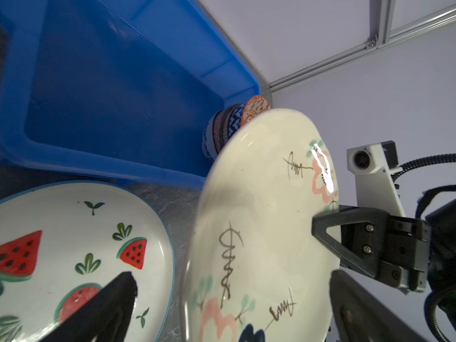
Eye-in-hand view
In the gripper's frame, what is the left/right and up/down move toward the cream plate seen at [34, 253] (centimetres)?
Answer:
left 15.6 cm; down 3.9 cm
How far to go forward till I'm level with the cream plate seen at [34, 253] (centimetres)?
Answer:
5.5 cm
